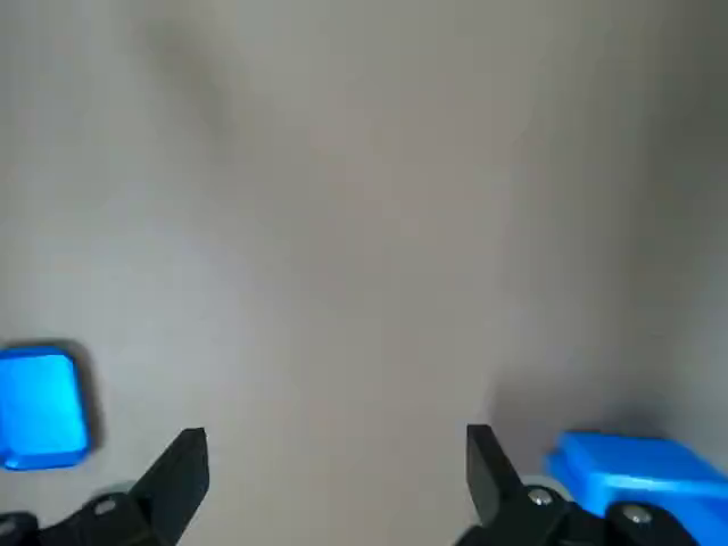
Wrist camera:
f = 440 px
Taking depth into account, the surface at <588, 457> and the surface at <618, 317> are 11.1 centimetres apart.
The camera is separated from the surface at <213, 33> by 33.8 centimetres.
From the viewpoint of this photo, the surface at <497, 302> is 35.1 centimetres away.
